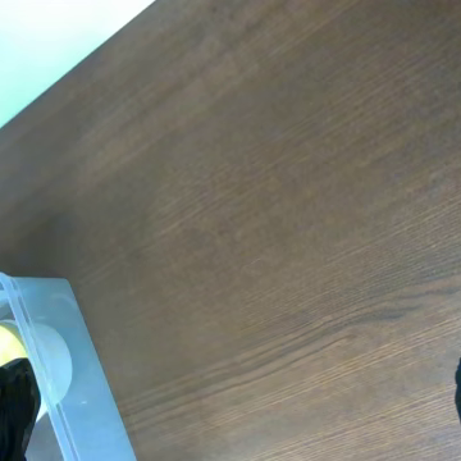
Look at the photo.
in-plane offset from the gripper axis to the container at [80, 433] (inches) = 6.1 to the left and 10.9 down
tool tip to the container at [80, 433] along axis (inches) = 8.3
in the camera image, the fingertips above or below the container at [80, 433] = above
